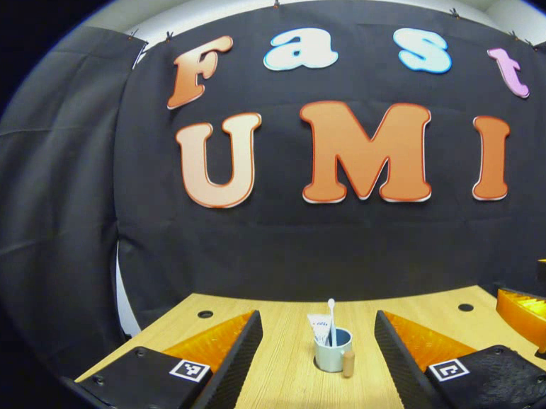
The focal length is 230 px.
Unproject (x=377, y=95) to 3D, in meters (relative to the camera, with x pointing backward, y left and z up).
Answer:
(-0.350, -0.185, 0.241)

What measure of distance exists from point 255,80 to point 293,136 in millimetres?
166

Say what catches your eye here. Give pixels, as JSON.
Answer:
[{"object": "toothbrush", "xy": [331, 309]}, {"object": "cup", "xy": [332, 353]}]

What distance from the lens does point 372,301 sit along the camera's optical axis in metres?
0.457

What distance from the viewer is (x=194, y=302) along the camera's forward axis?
55.5 cm

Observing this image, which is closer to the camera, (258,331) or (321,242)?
(258,331)

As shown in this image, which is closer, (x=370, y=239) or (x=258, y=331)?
(x=258, y=331)

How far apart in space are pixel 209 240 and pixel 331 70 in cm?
50.5

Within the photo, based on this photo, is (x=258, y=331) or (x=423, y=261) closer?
(x=258, y=331)

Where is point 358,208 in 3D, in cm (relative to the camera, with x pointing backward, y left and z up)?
(-41.9, -16.7, -0.8)

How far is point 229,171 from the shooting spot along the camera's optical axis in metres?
0.465

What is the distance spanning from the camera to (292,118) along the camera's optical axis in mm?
404

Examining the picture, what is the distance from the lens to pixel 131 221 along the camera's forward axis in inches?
22.44

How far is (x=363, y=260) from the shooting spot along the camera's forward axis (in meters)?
0.452

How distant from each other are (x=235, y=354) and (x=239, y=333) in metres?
0.022

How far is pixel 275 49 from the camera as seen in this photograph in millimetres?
381

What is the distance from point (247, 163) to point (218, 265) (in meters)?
0.299

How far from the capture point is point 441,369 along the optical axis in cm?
4.4
